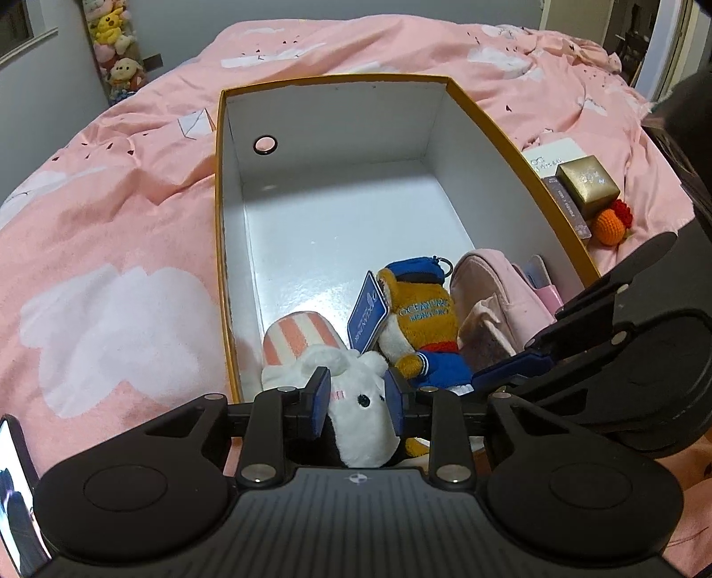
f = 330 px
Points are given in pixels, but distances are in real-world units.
| line length point [583, 433] to point [141, 56] | 233.0 cm. |
| point [141, 56] z-depth | 126.8 cm. |
| point [294, 250] range from camera | 29.4 cm. |
